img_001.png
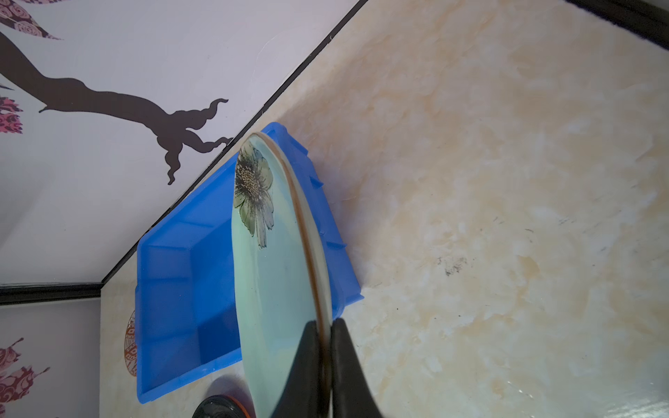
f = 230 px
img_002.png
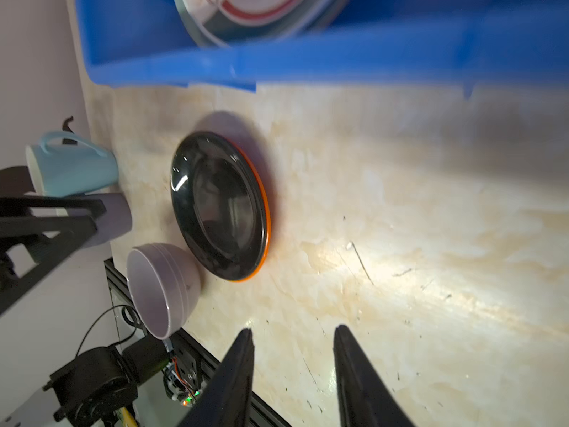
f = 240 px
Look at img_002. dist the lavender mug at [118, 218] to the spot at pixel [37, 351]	0.43 metres
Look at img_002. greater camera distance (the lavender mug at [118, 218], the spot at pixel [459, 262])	the lavender mug at [118, 218]
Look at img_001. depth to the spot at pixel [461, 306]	0.25 metres
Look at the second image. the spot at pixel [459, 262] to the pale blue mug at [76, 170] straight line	0.52 metres
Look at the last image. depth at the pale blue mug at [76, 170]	0.40 metres
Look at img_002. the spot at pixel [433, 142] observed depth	0.14 metres
